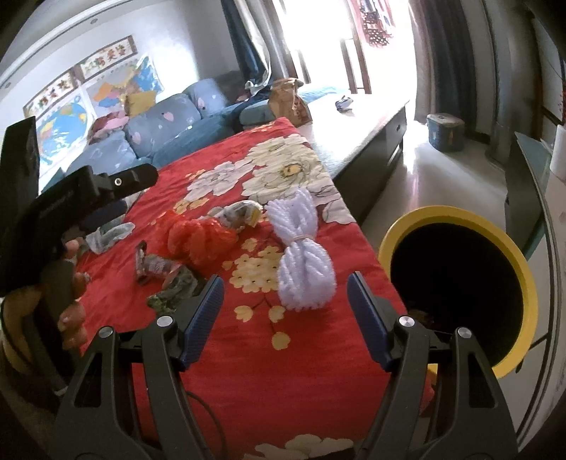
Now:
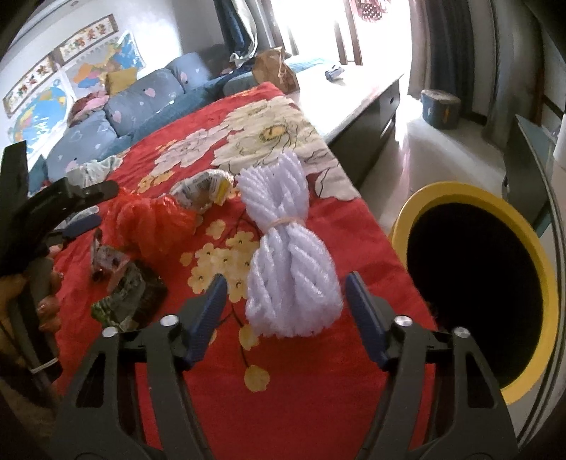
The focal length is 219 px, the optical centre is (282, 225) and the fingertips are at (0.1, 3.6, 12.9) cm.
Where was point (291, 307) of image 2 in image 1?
[306, 287]
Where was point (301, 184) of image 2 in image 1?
[312, 212]
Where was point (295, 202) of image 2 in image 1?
[308, 225]
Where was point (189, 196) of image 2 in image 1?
[230, 219]
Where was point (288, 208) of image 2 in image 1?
[304, 229]
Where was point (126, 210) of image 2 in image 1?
[178, 227]
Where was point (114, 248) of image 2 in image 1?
[161, 257]
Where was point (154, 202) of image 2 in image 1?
[203, 222]
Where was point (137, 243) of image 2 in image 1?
[188, 253]
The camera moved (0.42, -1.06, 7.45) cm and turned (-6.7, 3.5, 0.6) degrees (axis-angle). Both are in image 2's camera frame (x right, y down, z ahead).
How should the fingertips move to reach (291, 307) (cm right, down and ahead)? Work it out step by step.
In image 1: (306, 287)
Lens distortion: small
Corrected for the turn = (306, 287) rotated by (6.7, -3.5, -0.6) degrees = (293, 260)
Disparity in y = 260 − 307 = -47 px
Pixels from centre = 260 − 225 = 35 px
Depth = (focal length × move down − pixels from centre × move ahead) / disparity = (219 × (-1.06) − 35 × 7.45) / (-47) = (-232.14 − 260.75) / (-47) = -492.89 / (-47) = 10.5 cm
Right of the camera ≈ 0.5 cm
Down from the camera ≈ 4.2 cm
Offset = (right, down, depth) − fingertips = (0.5, 4.2, 10.5) − (0.1, 3.6, 12.9) = (0.4, 0.6, -2.4) cm
Between the fingers? yes
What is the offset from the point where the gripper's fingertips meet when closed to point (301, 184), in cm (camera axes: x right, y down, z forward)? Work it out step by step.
In image 1: (312, 212)
Lens distortion: small
Corrected for the turn = (312, 212) rotated by (6.7, -3.5, -0.6) degrees = (299, 186)
Disparity in x = 299 − 301 = -2 px, too small to triangulate
Estimated depth ≈ 16.3 cm
Right of the camera = (x − centre x) × depth / focal length = (301 − 282) × 16.3 / 219 = 1.4 cm
Down from the camera = (y − centre y) × depth / focal length = (184 − 225) × 16.3 / 219 = -3.1 cm
Offset = (right, down, depth) − fingertips = (1.4, -3.1, 16.3) − (0.1, 3.6, 12.9) = (1.3, -6.7, 3.4) cm
Between the fingers? no
